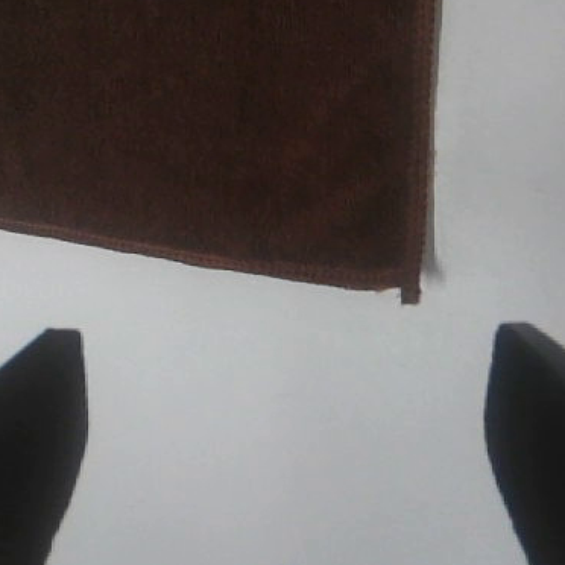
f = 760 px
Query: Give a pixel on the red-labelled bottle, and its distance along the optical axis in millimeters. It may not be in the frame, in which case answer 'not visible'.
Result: not visible
